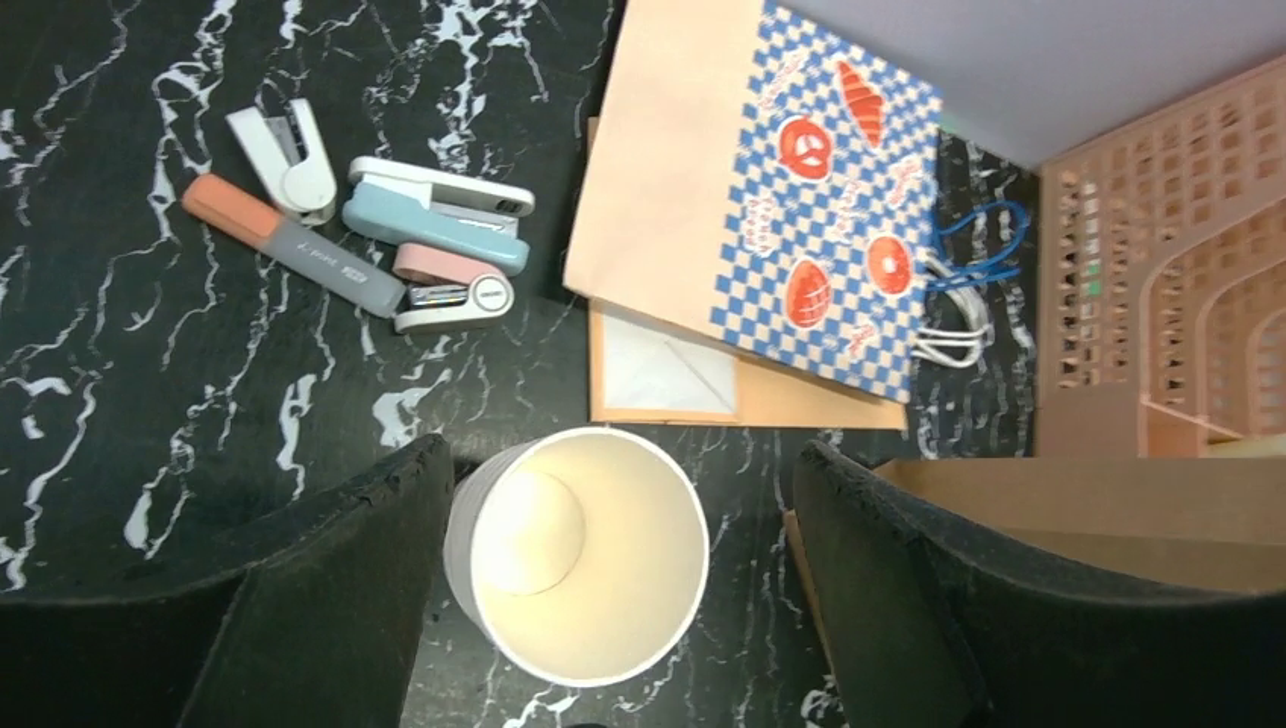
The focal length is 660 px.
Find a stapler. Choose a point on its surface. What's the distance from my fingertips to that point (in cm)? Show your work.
Where the fingertips would meet: pixel (620, 448), depth ~ 14.9 cm
Stapler: pixel (413, 203), depth ~ 36.6 cm
Ahead = object depth - fingertip depth = 36.6 - 14.9 = 21.7 cm
Right of the fingertips ~ -11.9 cm
Down from the fingertips ~ -11.1 cm
Total distance = sqrt(ahead**2 + right**2 + down**2) = sqrt(21.7**2 + (-11.9)**2 + (-11.1)**2) = 27.1 cm
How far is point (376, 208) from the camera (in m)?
0.357
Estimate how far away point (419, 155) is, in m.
0.401
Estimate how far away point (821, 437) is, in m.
0.495
